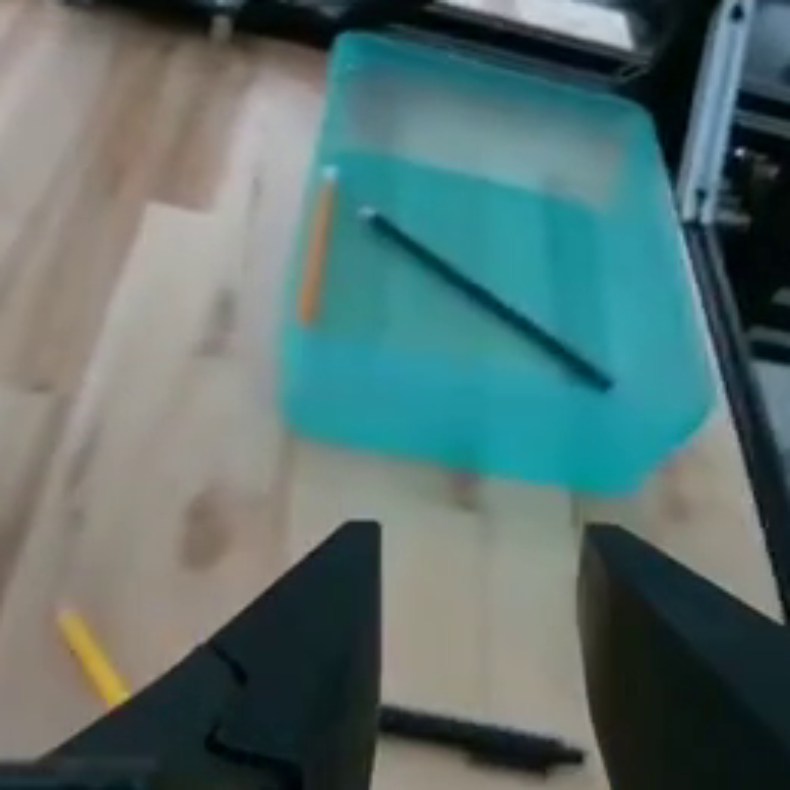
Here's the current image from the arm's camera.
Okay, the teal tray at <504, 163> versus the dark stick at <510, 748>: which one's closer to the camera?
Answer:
The dark stick.
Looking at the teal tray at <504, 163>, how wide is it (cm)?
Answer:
20.1 centimetres.
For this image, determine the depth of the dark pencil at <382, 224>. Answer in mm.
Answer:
548 millimetres.
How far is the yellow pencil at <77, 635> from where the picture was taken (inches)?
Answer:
13.6 inches.
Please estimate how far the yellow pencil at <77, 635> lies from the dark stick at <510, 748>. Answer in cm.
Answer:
15.8 centimetres.
